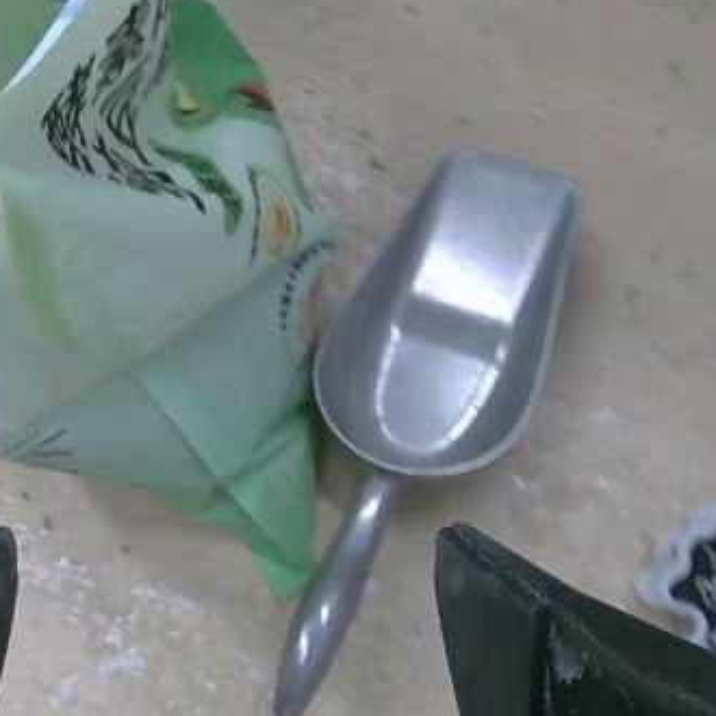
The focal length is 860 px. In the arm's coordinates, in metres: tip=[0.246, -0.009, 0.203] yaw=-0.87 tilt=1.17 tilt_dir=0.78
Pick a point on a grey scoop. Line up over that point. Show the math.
Grey scoop: at (437, 352)
Spot straight below the gripper: (314, 612)
Error right in the image ~ 0.050 m
Error up in the image ~ 0.111 m
Image right, in the arm's axes = (cos(yaw), sin(yaw)) = (cos(-0.87), sin(-0.87)) = (0.645, -0.764)
Image up, in the arm's axes = (-sin(yaw), cos(yaw)) = (0.764, 0.645)
Move = error right * image right + error up * image up = 0.050 * (0.645, -0.764) + 0.111 * (0.764, 0.645) = (0.117, 0.033) m
Target = tip + move = (0.246, -0.009) + (0.117, 0.033) = (0.363, 0.024) m
Length of the move = sqrt(0.117**2 + 0.033**2) = 0.122 m
Already lined up (within 0.02 m)? 0.122 >= 0.02, so no
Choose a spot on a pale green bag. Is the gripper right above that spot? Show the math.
Pale green bag: at (113, 287)
Spot straight below the gripper: (314, 612)
Error right in the image ~ -0.042 m
Error up in the image ~ 0.080 m
Image right, in the arm's axes = (cos(yaw), sin(yaw)) = (cos(-0.87), sin(-0.87)) = (0.645, -0.764)
Image up, in the arm's axes = (-sin(yaw), cos(yaw)) = (0.764, 0.645)
Move = error right * image right + error up * image up = -0.042 * (0.645, -0.764) + 0.080 * (0.764, 0.645) = (0.034, 0.084) m
Target = tip + move = (0.246, -0.009) + (0.034, 0.084) = (0.280, 0.075) m
Length of the move = sqrt(0.034**2 + 0.084**2) = 0.091 m
Lined up (within 0.02 m)? 0.091 >= 0.02, so no
